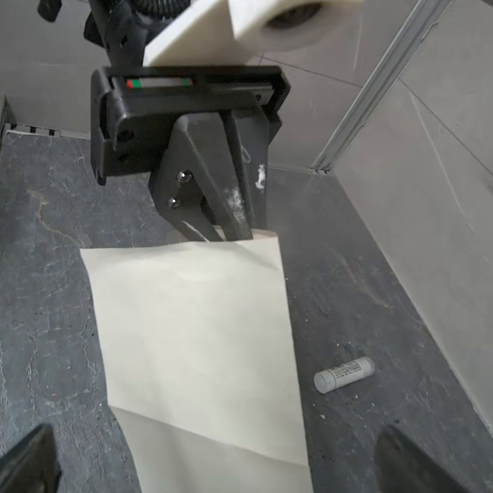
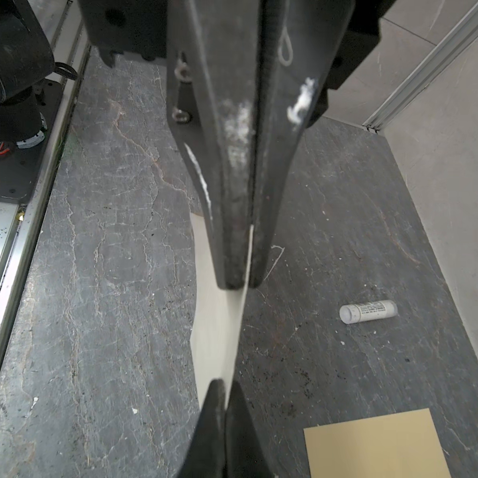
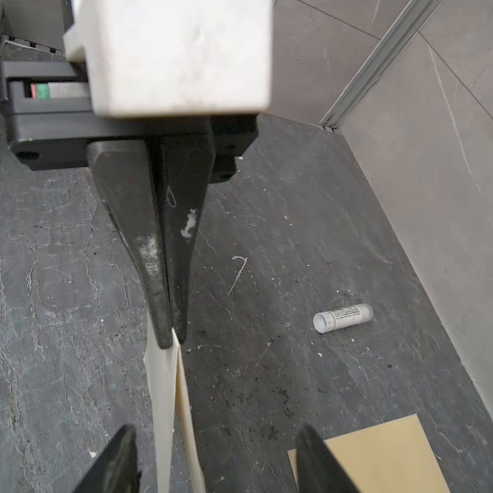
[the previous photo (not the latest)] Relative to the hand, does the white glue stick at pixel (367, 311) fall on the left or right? Right
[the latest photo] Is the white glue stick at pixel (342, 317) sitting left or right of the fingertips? Right
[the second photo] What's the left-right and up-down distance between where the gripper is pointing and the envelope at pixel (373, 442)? 19.3 centimeters to the right / 28.6 centimeters down
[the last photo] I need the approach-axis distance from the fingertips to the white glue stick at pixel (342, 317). Roughly 30.9 centimeters
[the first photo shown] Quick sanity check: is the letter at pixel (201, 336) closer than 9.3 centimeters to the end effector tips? Yes
